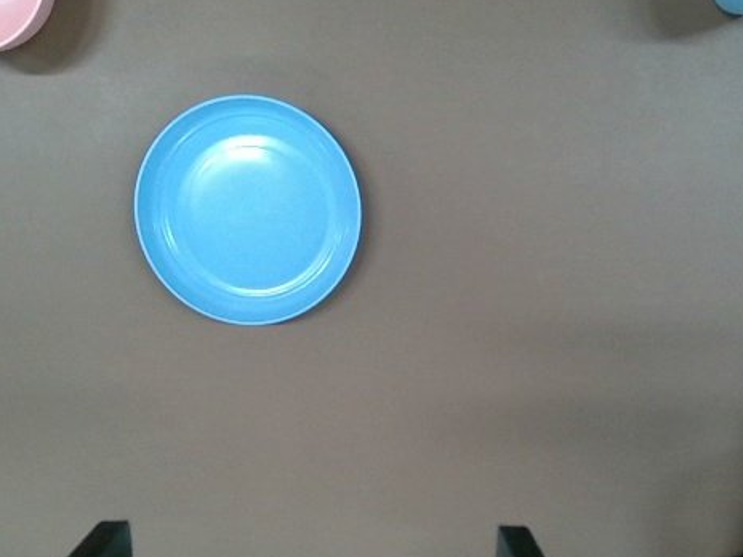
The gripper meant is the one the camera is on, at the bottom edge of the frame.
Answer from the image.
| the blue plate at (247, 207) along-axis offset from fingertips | 16 in |
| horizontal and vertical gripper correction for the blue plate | Left 3 in, up 4 in |
